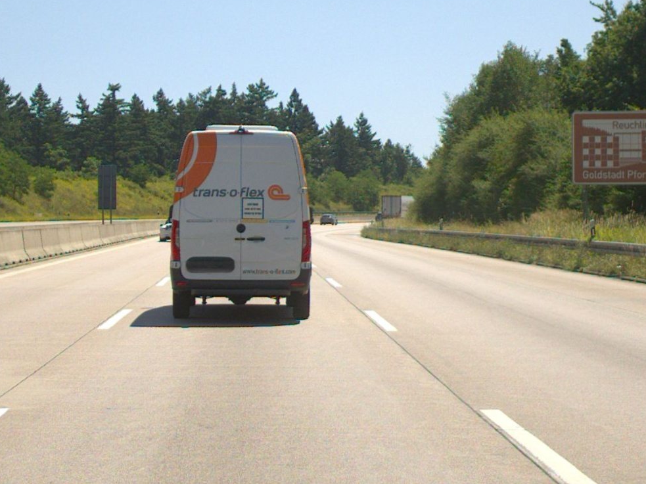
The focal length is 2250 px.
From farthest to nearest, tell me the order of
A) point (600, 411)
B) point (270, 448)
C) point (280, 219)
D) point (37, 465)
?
1. point (280, 219)
2. point (600, 411)
3. point (270, 448)
4. point (37, 465)

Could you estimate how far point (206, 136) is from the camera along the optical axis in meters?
29.4

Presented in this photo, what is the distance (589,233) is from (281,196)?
123 ft

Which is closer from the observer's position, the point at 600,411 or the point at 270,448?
the point at 270,448

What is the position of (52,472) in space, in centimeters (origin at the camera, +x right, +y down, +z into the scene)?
(-152, 129, 1264)

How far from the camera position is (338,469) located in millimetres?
12958

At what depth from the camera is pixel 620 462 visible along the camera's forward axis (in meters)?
13.5

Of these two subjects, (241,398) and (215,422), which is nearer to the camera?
(215,422)

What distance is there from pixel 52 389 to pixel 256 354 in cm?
467

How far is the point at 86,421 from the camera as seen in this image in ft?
51.7

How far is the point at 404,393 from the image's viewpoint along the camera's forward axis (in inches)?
719

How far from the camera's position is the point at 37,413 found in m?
16.4

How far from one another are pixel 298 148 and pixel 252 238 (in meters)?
1.32

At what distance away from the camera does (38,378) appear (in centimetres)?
1952

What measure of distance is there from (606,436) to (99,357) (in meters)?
8.54

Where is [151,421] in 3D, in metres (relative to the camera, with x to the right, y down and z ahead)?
(-1.21, 1.26, 15.80)

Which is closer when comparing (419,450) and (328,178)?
(419,450)

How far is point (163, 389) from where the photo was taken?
18.6 metres

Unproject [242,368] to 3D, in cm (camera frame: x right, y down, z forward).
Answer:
(-75, 117, 2089)

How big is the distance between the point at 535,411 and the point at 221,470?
15.1 ft

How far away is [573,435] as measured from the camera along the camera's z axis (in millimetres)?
14999

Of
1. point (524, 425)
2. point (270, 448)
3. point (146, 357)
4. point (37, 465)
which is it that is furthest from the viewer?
point (146, 357)

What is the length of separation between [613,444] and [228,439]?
247 cm
